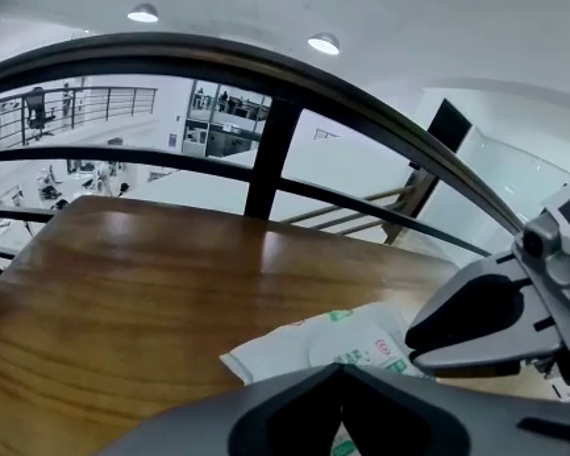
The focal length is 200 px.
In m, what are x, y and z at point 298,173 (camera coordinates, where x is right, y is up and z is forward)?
(0.117, 0.534, 1.969)

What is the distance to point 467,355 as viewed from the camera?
0.237 ft

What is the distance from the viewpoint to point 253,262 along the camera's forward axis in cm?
27.6

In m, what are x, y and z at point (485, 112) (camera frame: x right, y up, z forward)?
(3.176, 2.240, 2.214)

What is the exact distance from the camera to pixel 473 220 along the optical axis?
2612 mm

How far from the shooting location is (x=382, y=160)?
1963 millimetres

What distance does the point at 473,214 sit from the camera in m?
2.624

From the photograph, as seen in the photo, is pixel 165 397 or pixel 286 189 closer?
pixel 165 397

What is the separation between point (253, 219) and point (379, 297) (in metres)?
0.264

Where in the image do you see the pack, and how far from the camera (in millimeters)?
(306,348), 132 millimeters

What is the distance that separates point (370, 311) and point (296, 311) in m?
0.086

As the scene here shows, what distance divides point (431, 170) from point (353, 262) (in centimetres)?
36.1

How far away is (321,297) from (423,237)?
4.050 meters

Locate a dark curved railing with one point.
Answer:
(306, 71)

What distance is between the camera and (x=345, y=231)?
2.273m

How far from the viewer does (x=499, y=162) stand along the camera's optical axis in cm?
228.4

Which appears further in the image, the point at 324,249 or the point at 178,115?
the point at 178,115

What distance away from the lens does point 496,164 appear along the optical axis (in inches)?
91.82

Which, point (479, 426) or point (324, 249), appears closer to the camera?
point (479, 426)
